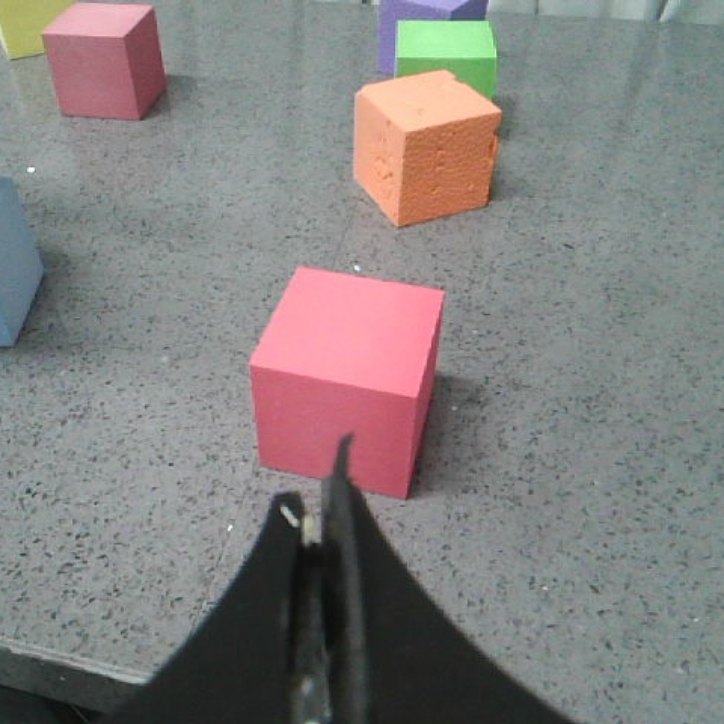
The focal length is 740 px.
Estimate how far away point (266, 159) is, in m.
0.493
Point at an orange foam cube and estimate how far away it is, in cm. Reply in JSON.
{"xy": [426, 147], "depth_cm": 40.0}
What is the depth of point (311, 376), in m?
0.261
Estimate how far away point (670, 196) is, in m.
0.446
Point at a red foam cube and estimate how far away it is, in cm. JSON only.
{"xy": [347, 379], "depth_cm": 25.9}
